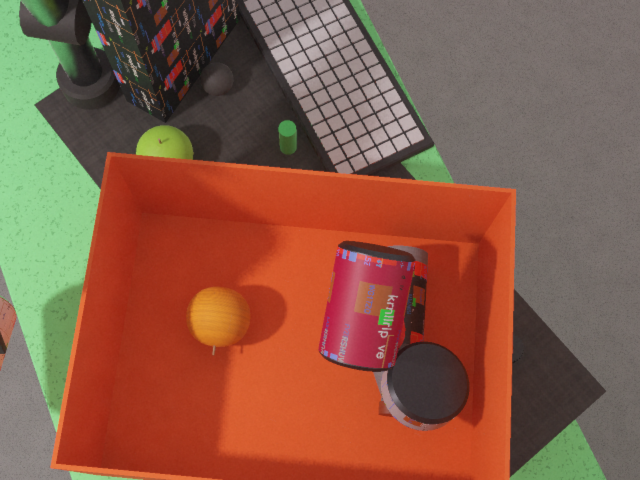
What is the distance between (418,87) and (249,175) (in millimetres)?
1265

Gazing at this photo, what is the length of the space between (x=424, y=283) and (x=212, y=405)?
26.6 cm

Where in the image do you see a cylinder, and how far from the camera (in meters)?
(287,137), 0.970 meters

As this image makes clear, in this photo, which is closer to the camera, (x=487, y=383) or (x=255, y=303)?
(x=487, y=383)

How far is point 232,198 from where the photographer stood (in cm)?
91.4

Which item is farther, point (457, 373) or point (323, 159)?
point (323, 159)

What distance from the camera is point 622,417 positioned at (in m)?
1.81

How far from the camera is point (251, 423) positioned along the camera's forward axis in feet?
3.02

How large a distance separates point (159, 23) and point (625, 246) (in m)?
1.38

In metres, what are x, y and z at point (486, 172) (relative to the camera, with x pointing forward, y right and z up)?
(1.972, 0.386, 0.157)

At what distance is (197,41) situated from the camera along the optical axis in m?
0.99

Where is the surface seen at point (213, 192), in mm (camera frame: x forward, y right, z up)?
(902, -113, 50)

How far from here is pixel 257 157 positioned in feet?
3.33

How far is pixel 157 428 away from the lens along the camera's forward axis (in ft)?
3.01

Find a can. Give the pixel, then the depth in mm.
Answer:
(425, 386), 840 mm

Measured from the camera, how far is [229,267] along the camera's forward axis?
0.97 m

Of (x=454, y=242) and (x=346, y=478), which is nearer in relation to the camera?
(x=346, y=478)

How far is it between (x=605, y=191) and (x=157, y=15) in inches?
54.37

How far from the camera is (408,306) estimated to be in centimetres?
90.4
